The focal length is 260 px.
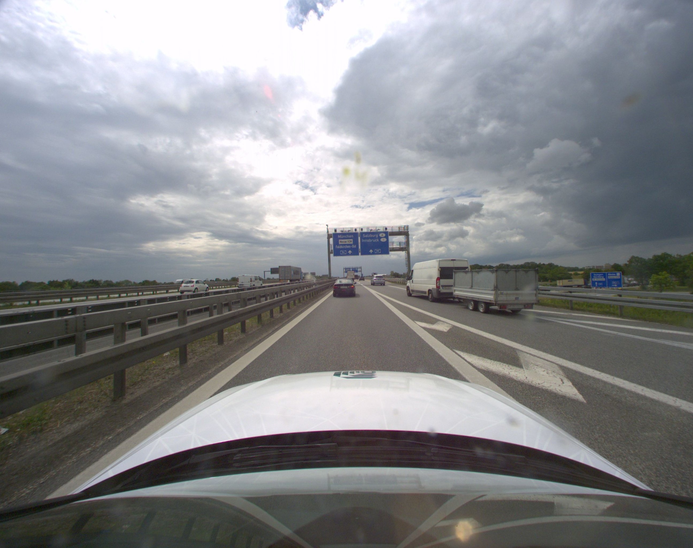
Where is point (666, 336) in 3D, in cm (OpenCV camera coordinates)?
(783, 156, 644)

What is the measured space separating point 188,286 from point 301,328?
78.5 feet

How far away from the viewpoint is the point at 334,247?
46.8 meters

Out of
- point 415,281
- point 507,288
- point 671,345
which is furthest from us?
point 415,281

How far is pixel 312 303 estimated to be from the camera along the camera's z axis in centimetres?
1464

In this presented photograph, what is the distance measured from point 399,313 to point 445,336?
394 cm

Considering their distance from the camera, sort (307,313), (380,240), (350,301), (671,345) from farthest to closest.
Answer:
(380,240)
(350,301)
(307,313)
(671,345)

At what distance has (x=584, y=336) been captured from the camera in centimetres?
640

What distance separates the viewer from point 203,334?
4.86 m

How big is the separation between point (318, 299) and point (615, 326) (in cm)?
1423

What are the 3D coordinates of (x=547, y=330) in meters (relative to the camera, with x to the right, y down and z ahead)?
(5.29, 1.56, 7.01)

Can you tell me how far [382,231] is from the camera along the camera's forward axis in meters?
47.1

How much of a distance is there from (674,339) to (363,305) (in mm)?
9887

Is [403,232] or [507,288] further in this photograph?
[403,232]

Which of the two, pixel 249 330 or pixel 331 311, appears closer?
pixel 249 330

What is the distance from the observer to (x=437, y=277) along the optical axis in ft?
46.0

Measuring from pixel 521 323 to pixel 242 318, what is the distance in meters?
8.20

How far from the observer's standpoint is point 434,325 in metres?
7.65

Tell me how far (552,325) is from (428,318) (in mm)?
3571

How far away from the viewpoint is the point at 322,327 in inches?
302

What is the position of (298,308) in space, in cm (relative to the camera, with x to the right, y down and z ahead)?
(-263, 176, 1282)

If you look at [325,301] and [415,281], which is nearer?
[325,301]

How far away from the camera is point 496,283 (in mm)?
9614
